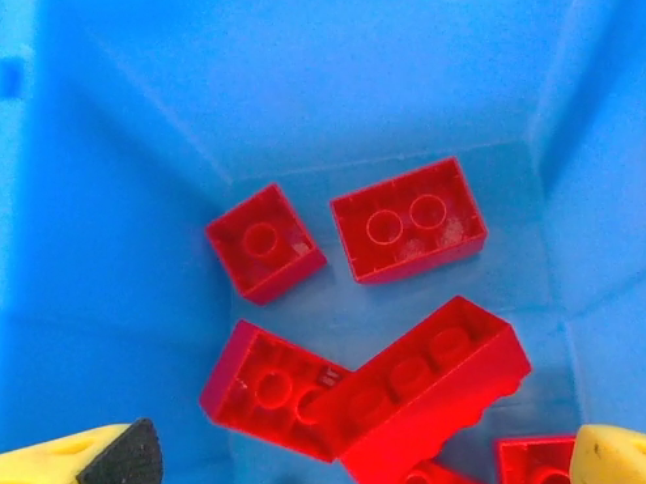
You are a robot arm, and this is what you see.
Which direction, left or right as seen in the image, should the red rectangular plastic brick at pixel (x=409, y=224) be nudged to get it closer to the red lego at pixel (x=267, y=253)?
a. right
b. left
b
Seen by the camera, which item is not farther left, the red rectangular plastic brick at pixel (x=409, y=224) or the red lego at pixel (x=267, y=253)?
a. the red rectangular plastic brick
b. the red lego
a
